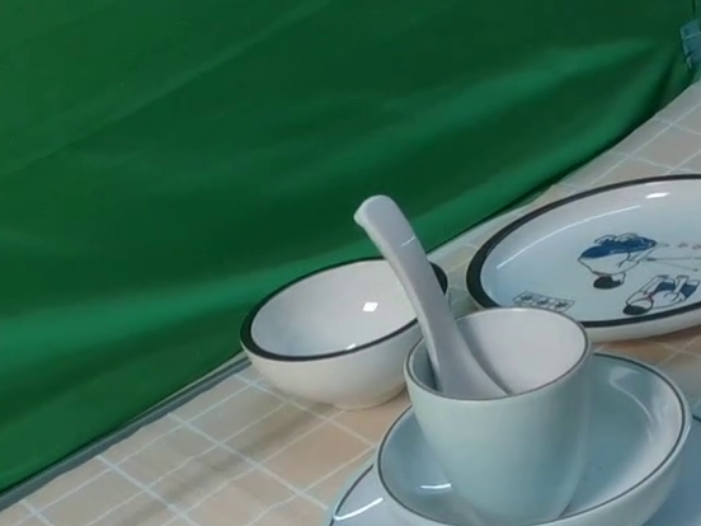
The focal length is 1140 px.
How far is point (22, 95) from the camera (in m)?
0.611
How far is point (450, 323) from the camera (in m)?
0.461
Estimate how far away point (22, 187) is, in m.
0.623
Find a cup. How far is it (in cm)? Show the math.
Location: (508, 440)
Edge pixels: (415, 416), (589, 416)
Span in pixels = 589 - 415 = 174 px
Physical span ~ 6.7 cm
Distance = focal length * physical span / span in pixels = 1140 * 6.7 / 174 = 43.9 cm
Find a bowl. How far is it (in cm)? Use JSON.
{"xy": [316, 306], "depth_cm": 64.3}
